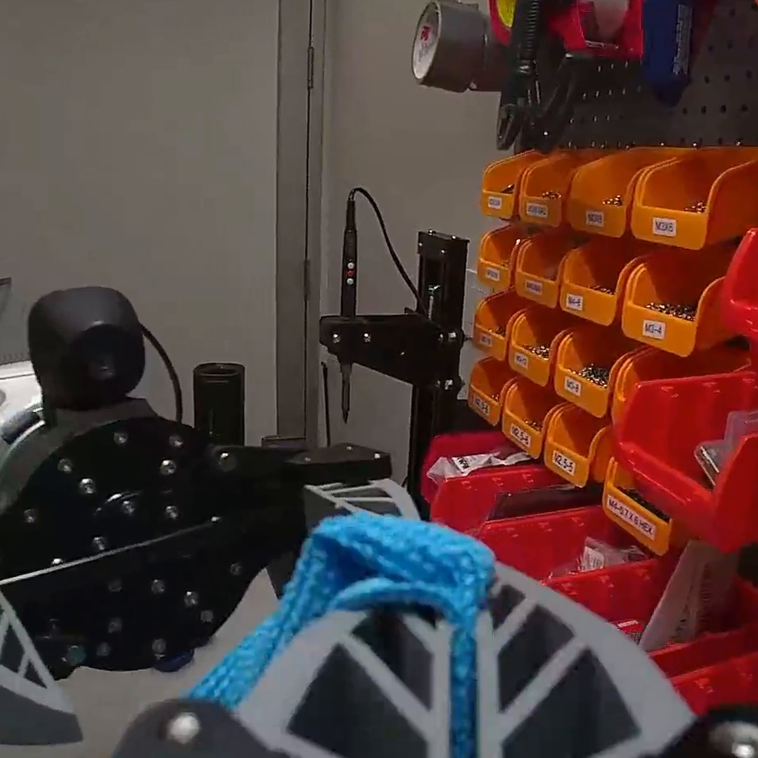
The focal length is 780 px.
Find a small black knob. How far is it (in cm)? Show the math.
Position in the image: (82, 334)
Edge pixels: (80, 288), (93, 409)
Span in pixels = sqrt((93 - 80)^2 + (409 - 288)^2) = 122 px
Real span: about 3.9 cm
Depth = focal length * real span / span in pixels = 780 * 3.9 / 122 = 24.9 cm
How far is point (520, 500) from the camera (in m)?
0.68
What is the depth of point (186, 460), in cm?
24.2
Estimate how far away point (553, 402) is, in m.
0.80
